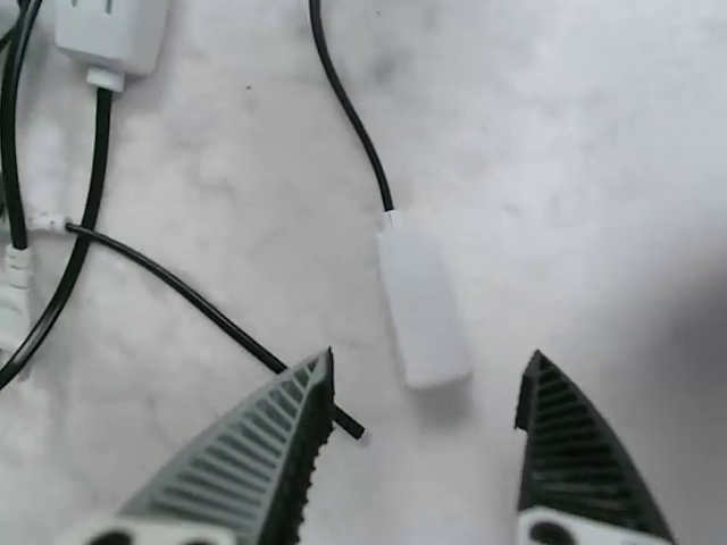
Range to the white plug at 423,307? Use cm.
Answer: 18.0cm
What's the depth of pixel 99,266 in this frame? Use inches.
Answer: 7.7in
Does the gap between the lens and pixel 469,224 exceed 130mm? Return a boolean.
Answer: True
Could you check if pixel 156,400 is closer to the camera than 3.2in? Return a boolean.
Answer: False
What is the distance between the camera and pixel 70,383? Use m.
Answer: 0.202m
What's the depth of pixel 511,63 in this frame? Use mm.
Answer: 170mm
